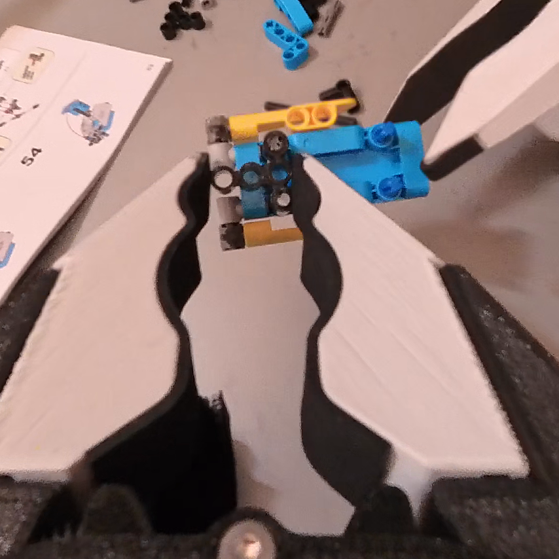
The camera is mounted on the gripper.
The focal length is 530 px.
* **camera range to the spot at pixel (218, 146):** 152 mm
* **camera range to the spot at pixel (431, 438):** 71 mm
* **camera range to the spot at pixel (424, 211):** 224 mm
* **camera range to the spot at pixel (26, 107):** 285 mm
* **camera range to the spot at pixel (312, 55):** 262 mm
* **camera range to the spot at pixel (88, 385):** 74 mm
